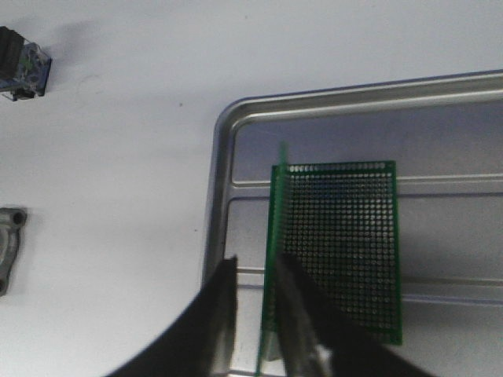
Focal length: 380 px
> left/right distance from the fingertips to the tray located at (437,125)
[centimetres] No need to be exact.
About 8 cm right.
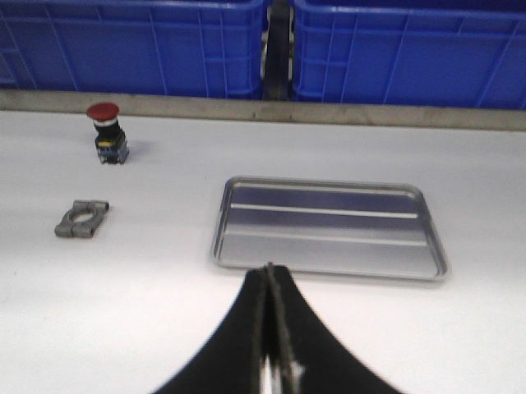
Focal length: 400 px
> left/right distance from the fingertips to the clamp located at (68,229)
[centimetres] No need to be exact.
About 20 cm left.
